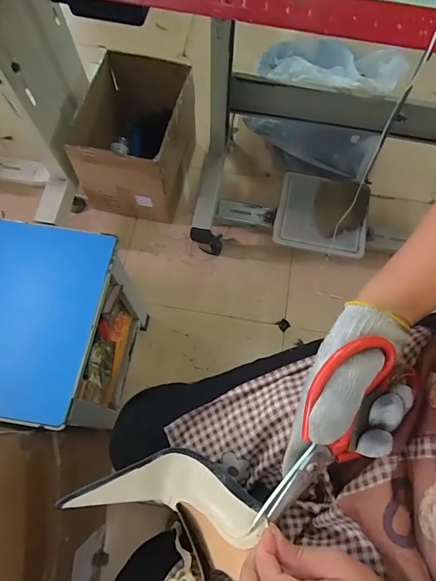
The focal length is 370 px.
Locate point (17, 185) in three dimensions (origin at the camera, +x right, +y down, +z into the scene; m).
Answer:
(-0.665, -0.347, 1.234)

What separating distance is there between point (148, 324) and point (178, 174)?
1.535ft

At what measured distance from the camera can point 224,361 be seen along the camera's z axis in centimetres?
102.9

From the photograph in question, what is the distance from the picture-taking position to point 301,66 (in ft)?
3.383

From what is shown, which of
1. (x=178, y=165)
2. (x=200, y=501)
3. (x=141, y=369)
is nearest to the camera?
(x=200, y=501)

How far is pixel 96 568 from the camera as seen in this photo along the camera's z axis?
32.39 inches

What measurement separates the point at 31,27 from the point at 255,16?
2.053ft

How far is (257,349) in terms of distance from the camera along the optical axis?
104.7 centimetres

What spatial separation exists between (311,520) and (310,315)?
73.5 cm

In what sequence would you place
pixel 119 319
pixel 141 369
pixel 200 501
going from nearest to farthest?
pixel 200 501 < pixel 119 319 < pixel 141 369

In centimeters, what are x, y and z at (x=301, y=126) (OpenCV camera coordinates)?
(24.4, -48.4, 109.7)

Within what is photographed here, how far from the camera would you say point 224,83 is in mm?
911

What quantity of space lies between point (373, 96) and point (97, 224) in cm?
85.6

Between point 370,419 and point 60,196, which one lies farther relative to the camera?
point 60,196

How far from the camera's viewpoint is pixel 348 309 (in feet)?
1.090

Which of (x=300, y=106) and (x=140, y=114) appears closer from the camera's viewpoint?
(x=300, y=106)

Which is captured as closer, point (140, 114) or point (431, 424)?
point (431, 424)

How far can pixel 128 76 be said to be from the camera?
1104mm

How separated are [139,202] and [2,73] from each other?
0.438m

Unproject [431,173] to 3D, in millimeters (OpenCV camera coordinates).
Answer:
(669, -366, 1167)

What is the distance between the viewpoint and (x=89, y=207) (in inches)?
46.24

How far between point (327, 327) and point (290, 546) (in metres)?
0.816

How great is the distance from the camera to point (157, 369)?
1007mm
